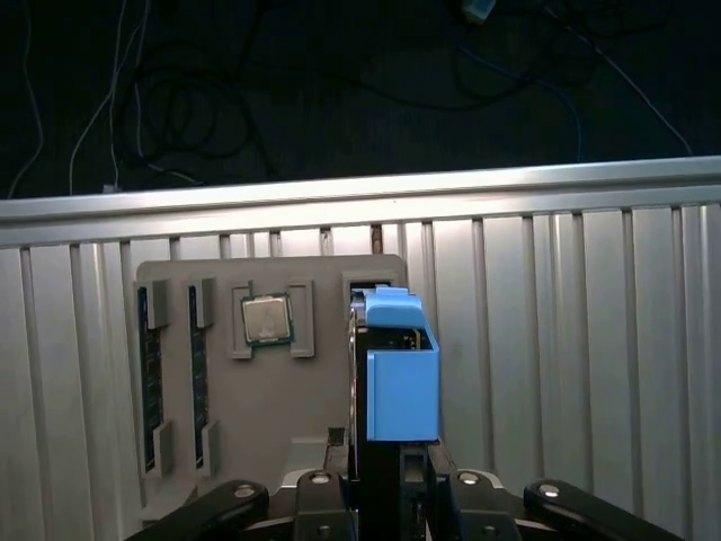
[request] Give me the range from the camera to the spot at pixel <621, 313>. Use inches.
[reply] 13.9 inches.
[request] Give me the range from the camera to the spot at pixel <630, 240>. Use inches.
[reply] 13.8 inches.
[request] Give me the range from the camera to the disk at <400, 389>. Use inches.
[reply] 4.5 inches.
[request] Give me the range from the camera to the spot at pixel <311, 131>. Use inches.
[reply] 45.7 inches.
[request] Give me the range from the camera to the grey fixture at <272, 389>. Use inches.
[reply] 13.6 inches.
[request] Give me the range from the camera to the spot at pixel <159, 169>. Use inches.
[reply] 46.0 inches.
